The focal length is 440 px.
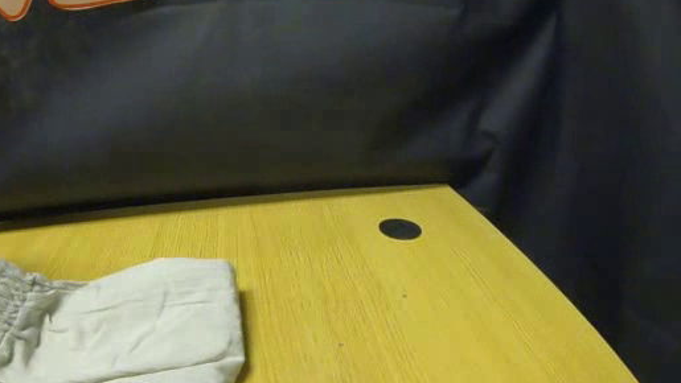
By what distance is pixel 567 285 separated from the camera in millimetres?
741

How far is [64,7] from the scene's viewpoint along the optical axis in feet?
1.408

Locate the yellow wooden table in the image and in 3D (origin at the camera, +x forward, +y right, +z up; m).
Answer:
(451, 365), at (0.333, 0.104, -0.164)

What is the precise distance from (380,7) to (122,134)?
0.422m

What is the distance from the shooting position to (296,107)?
1.953 feet

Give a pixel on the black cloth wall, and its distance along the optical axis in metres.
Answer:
[318, 74], 0.581 metres

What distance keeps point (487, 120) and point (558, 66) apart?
0.693ft

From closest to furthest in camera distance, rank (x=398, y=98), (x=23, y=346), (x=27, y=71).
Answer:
(x=23, y=346) → (x=27, y=71) → (x=398, y=98)

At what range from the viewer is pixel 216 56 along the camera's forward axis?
0.531m

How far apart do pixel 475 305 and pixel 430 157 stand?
0.339 metres

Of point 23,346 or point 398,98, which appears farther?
point 398,98

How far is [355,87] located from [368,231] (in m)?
0.234

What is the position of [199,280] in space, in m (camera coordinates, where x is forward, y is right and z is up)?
(0.372, -0.131, -0.094)

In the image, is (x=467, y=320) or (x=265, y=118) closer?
(x=467, y=320)

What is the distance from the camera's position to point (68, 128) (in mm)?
512

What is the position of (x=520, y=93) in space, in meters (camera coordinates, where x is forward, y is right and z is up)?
(0.677, 0.317, 0.199)

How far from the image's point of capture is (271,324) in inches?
14.82

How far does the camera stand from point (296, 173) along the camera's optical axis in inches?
25.40

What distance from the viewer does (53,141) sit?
51.3 centimetres
